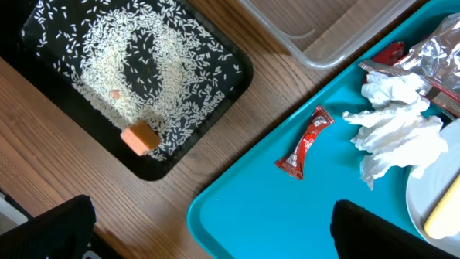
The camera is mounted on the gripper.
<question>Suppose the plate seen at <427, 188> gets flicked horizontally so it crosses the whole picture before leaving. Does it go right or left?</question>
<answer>left</answer>
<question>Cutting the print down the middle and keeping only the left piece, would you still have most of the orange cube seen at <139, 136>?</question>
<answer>yes</answer>
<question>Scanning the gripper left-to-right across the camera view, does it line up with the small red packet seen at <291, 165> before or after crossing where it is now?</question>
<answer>after</answer>
